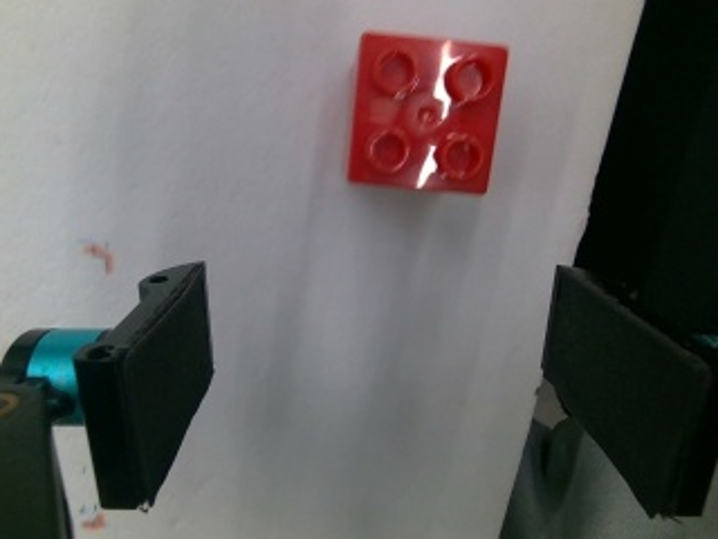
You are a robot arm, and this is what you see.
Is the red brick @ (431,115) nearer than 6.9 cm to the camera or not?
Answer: no
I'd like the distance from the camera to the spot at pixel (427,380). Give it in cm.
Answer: ~16.0 cm
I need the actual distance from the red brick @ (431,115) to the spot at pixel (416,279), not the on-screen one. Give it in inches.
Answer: ~2.4 in
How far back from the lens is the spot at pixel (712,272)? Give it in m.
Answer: ~0.256 m
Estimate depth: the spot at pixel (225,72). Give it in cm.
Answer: ~13.8 cm
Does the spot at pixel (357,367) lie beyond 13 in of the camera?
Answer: no
